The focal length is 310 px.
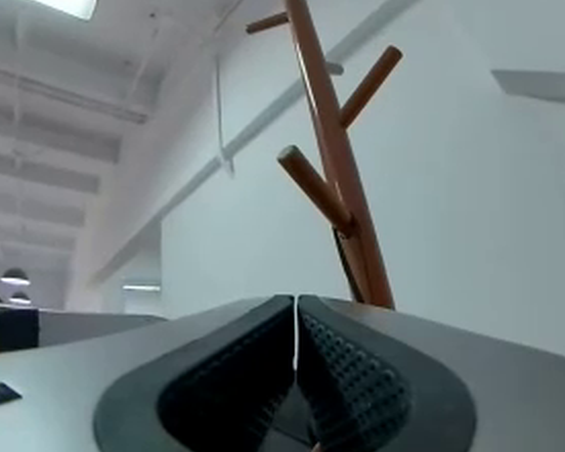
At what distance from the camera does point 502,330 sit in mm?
601

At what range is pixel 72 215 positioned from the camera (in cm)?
439.5

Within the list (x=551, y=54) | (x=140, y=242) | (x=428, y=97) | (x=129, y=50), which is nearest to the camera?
(x=551, y=54)

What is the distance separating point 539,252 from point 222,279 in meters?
1.278

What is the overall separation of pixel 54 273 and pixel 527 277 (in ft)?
21.075

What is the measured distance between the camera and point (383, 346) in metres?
0.081

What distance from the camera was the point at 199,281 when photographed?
1694mm

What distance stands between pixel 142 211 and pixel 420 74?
2324 millimetres

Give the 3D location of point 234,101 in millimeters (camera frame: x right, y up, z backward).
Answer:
(-261, 638, -1509)

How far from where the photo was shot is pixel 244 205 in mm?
1435

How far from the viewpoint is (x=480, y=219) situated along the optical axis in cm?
65.6

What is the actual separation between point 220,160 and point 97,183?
3294 millimetres

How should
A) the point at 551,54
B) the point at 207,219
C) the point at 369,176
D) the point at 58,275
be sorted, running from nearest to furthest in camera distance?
the point at 551,54
the point at 369,176
the point at 207,219
the point at 58,275

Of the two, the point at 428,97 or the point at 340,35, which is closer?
the point at 428,97

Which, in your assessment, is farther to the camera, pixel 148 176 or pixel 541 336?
pixel 148 176

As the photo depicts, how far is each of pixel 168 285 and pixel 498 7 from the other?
2151mm

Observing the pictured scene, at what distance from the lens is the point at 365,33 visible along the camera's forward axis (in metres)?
0.933

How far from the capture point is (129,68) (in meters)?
2.360

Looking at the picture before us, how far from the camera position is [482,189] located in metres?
0.651

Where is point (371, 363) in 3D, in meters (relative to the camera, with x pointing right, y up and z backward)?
(0.022, -0.036, -0.078)

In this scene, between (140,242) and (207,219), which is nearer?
(207,219)

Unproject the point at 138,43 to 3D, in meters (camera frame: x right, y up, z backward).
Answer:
(-1.222, 1.412, -2.112)

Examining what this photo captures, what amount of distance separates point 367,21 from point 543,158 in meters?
0.737
